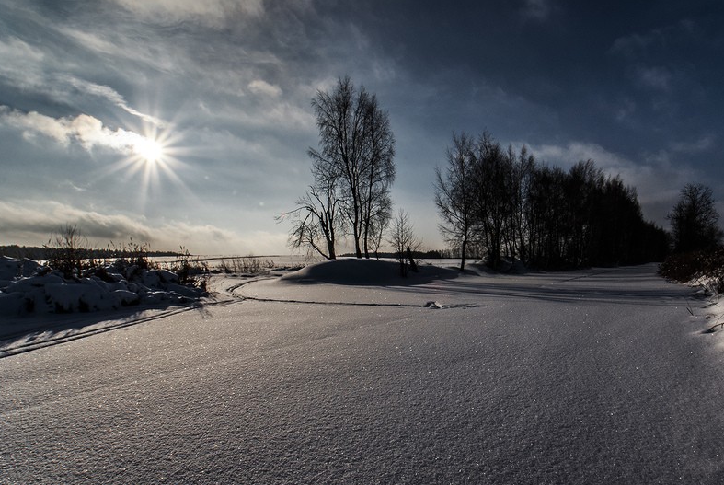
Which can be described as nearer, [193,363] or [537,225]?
[193,363]

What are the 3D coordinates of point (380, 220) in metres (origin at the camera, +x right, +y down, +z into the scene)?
(0.93, -1.11, 16.08)

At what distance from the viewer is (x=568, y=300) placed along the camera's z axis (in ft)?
15.7

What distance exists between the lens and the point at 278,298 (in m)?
5.56

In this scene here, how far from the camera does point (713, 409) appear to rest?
125 cm

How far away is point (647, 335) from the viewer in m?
2.30

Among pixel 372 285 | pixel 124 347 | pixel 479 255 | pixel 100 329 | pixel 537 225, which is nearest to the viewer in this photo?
pixel 124 347

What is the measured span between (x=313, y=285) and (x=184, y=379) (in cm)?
671

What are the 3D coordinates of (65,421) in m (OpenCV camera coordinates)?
(-1.18, 0.71, 1.26)

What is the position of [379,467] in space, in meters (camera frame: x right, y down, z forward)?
(0.05, 0.67, 0.95)

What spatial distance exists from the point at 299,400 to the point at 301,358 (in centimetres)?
62

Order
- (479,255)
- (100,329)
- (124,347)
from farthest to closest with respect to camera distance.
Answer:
(479,255) > (100,329) > (124,347)

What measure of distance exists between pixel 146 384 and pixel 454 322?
95.9 inches

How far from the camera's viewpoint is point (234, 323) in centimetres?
332

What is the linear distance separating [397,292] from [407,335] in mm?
4090

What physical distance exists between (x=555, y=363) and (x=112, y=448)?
6.81 feet

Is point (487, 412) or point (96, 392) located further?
point (96, 392)

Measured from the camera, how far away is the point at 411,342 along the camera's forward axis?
7.67 ft

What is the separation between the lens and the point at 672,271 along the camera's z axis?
10139 millimetres

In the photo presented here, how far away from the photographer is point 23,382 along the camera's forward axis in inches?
67.4

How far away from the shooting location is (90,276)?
5.17 metres

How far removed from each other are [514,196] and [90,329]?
870 inches

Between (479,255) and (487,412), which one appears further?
(479,255)
